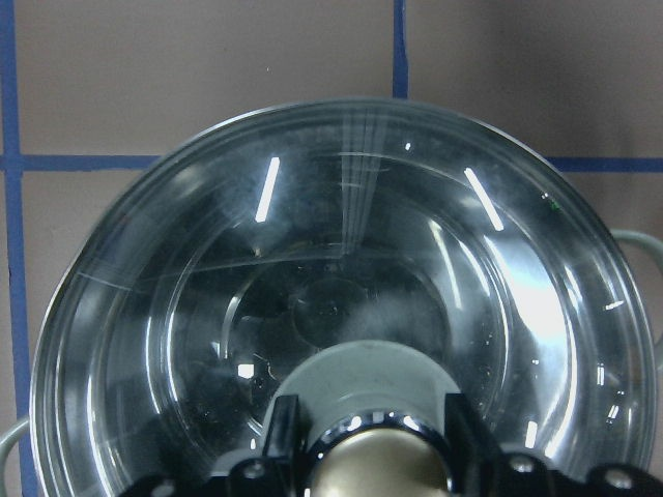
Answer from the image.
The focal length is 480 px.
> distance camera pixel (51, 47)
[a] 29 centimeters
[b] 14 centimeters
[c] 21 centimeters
[a]
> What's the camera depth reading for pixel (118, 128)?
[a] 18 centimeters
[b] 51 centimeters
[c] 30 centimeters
[c]
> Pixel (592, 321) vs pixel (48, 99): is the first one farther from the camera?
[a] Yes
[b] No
[b]
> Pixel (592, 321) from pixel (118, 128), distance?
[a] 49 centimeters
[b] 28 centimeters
[b]
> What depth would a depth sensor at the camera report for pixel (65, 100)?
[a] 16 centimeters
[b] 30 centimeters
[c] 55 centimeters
[b]
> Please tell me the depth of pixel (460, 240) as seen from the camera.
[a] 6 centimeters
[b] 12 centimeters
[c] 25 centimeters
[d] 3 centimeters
[c]
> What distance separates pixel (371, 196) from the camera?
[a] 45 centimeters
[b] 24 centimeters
[b]
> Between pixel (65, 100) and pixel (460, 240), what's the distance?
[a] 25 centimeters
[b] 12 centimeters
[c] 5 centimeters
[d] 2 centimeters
[a]
